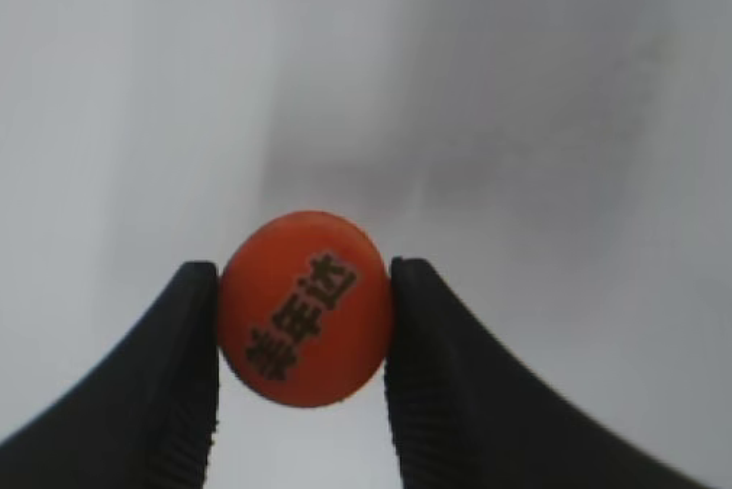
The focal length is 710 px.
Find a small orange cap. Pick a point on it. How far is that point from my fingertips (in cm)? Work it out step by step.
Where the fingertips would meet: pixel (306, 316), depth: about 12.1 cm
Small orange cap: pixel (303, 308), depth: about 11.2 cm
Ahead = object depth - fingertip depth = 11.2 - 12.1 = -0.9 cm
Right of the fingertips: about 0.0 cm
Down from the fingertips: about -0.3 cm
Distance = sqrt(ahead^2 + right^2 + down^2) = sqrt((-0.9)^2 + 0.0^2 + (-0.3)^2) = 0.9 cm
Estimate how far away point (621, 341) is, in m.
0.148
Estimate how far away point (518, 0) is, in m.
0.146
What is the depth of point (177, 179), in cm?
16.2
